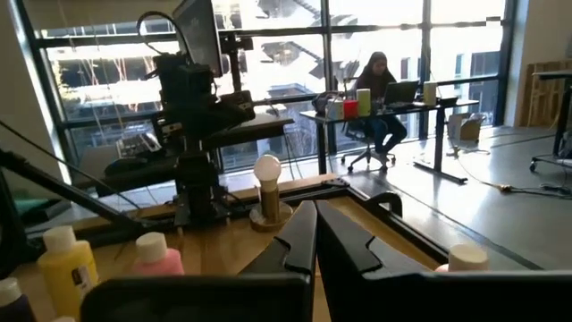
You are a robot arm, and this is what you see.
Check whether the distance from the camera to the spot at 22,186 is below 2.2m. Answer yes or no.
no
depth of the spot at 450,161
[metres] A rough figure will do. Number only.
3.4
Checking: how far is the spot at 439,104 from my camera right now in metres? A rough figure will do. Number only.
2.6
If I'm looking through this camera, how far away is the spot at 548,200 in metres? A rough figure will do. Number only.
2.3
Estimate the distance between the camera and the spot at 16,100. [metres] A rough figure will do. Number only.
2.8
